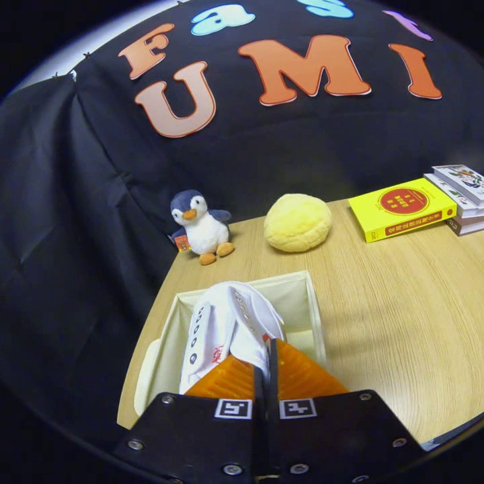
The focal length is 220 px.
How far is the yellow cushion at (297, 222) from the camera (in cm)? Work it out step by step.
Actual size ≈ 15.1 cm
Edge pixels: (264, 222), (331, 222)
Apparent size = 331 - 264 = 67 px
Depth = focal length * actual size / apparent size = 220 * 15.1 / 67 = 49.6 cm
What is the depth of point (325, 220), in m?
0.478
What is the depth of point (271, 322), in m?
0.165
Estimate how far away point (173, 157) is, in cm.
69.4
